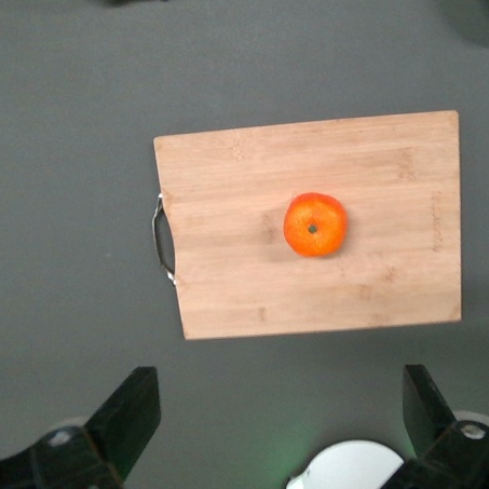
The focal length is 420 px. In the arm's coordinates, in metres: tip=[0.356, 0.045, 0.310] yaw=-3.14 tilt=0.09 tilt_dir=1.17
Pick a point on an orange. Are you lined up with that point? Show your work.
Orange: at (315, 225)
Where the gripper would land: (307, 251)
Offset right in the picture ≈ 0.008 m
Offset up in the picture ≈ 0.027 m
Picture right, in the arm's axes = (cos(yaw), sin(yaw)) = (cos(-3.14), sin(-3.14)) = (-1.000, -0.002)
Picture up, in the arm's axes = (-sin(yaw), cos(yaw)) = (0.002, -1.000)
Move = offset right * picture right + offset up * picture up = 0.008 * (-1.000, -0.002) + 0.027 * (0.002, -1.000) = (-0.008, -0.027) m
New position = tip + move = (0.356, 0.045) + (-0.008, -0.027) = (0.348, 0.018) m
Distance to move = sqrt((-0.008)^2 + (-0.027)^2) = 0.028 m
Lined up (within 0.02 m)? 0.028 >= 0.02, so no
